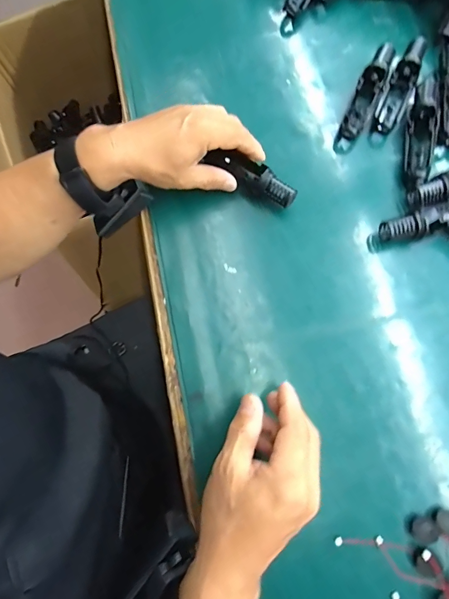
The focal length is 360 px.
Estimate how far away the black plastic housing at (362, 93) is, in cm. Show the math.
Edges: (389, 43), (340, 153)
Actual size ≈ 14.2 cm
Size in the image = √((389 − 340)² + (153 − 43)²) = 120 px
Distance from the camera = focal length × actual size ÷ size in the image = 360 × 14.2 ÷ 120 = 42.6 cm
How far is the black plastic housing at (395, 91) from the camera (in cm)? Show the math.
Edges: (423, 37), (374, 145)
Actual size ≈ 14.1 cm
Size in the image = √((423 − 374)² + (145 − 37)²) = 119 px
Distance from the camera = focal length × actual size ÷ size in the image = 360 × 14.1 ÷ 119 = 42.7 cm
